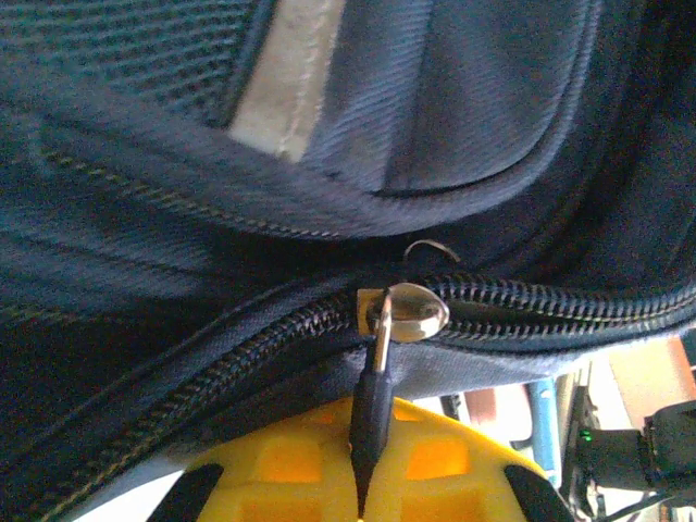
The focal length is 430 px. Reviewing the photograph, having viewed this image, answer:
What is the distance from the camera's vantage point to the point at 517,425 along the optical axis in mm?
324

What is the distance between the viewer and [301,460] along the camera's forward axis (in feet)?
0.23

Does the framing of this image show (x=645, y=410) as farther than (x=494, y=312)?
Yes

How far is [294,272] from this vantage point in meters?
0.10

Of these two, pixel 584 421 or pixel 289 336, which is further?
pixel 584 421

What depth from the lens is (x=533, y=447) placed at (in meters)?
0.36

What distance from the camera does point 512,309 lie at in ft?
0.28

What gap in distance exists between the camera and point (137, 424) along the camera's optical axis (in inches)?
3.00

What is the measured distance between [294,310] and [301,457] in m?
0.03

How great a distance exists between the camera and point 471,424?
1.012ft

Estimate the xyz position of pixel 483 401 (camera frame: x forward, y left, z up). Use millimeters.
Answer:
(309, -99, -100)

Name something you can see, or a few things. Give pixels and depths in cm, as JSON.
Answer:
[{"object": "silver slider", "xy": [410, 311], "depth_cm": 7.4}, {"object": "zipper track", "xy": [544, 299], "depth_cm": 8.4}]

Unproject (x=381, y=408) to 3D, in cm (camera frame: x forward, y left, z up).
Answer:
(6.9, -0.6, -2.3)

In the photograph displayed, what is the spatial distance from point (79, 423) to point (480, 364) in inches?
3.16

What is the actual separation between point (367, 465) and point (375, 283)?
34mm

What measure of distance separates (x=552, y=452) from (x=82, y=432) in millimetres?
377

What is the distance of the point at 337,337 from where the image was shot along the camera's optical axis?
0.09 meters

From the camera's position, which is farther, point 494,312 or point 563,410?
point 563,410
